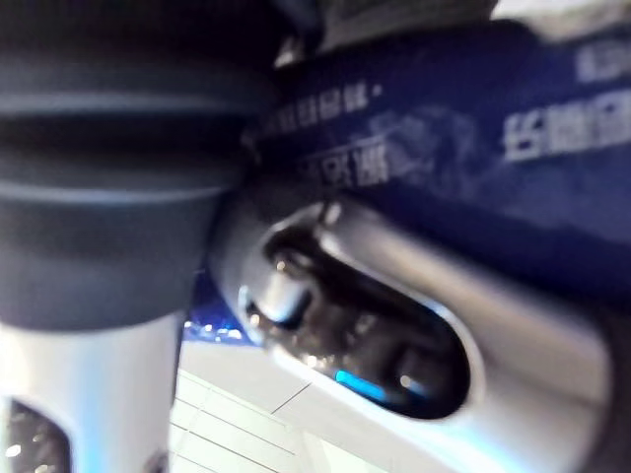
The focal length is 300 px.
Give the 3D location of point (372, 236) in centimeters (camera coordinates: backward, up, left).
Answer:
(-9.5, 0.4, -2.0)

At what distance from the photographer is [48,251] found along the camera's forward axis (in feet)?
0.253

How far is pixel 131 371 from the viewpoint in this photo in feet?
0.332

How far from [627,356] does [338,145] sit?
87 millimetres

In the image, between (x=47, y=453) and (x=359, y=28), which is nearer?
(x=359, y=28)

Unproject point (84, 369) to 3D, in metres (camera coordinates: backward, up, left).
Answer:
(-0.095, -0.039, 0.072)

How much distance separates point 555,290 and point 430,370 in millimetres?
39

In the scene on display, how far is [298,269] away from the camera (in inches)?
3.74

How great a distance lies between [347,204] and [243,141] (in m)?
0.038

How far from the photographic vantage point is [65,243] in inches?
3.04

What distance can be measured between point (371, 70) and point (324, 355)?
0.083m

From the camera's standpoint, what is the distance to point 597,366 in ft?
0.237

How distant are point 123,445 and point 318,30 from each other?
0.148 metres

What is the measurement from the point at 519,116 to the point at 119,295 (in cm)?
11.3

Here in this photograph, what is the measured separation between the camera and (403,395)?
88 mm

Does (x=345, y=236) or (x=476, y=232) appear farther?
(x=345, y=236)

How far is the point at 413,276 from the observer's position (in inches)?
3.60

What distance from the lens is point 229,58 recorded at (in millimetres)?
58

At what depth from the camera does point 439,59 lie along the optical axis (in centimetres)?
6.5

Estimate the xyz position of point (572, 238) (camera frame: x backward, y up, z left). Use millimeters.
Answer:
(-62, 2, -56)
